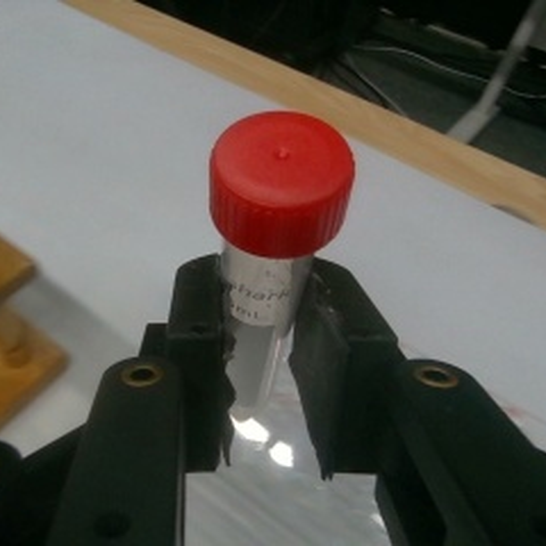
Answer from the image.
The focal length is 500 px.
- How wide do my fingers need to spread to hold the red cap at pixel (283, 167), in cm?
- Approx. 2.0 cm
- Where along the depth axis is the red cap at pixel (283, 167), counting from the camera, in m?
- Approx. 0.070 m
